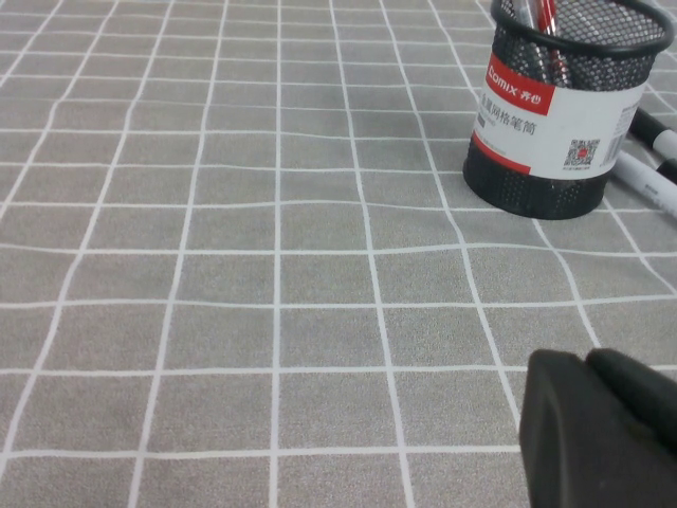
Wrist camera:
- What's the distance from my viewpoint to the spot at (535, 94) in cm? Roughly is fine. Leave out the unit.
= 31
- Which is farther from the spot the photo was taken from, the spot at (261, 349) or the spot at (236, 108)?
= spot at (236, 108)
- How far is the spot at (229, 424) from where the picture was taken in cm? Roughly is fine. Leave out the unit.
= 25
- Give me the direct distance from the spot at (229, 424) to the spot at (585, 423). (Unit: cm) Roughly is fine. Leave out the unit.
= 18
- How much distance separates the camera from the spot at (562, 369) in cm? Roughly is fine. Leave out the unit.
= 11
